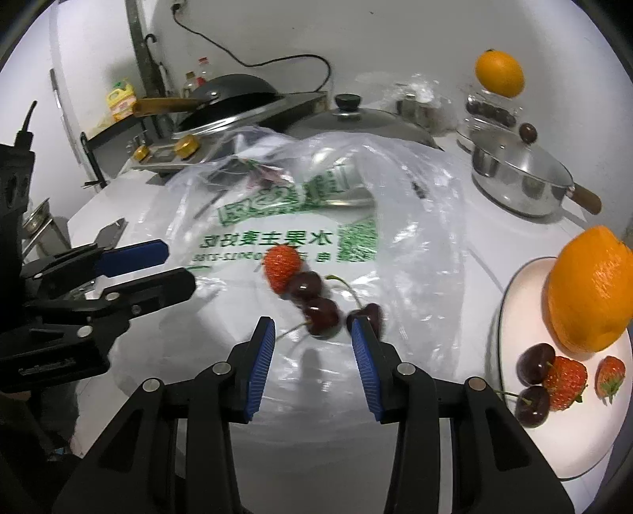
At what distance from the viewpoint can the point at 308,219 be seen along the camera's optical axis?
10.43 inches

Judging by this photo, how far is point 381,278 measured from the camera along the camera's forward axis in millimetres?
194

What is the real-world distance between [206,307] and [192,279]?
0.289ft

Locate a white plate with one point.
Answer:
(594, 426)

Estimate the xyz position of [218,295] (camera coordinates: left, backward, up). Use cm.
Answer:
(8.6, -20.7, -3.2)

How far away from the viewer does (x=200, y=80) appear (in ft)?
1.919

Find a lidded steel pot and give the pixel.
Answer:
(518,178)

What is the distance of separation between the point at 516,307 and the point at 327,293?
15.6 centimetres

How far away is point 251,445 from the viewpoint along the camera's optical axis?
0.118 meters

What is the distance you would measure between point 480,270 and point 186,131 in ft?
1.674

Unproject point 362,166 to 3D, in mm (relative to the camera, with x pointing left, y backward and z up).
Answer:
(-39, -180, 73)

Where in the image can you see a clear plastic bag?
(316,221)

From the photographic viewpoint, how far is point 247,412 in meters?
0.063

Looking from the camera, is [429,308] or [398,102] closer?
[429,308]

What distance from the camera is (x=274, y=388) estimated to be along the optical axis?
0.145 meters

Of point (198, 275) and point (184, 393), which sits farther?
point (198, 275)

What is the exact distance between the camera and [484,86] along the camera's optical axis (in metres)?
0.269

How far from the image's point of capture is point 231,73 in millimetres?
622

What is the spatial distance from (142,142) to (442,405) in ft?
2.817

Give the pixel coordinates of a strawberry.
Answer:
(282, 267)

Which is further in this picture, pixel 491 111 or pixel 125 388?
pixel 491 111
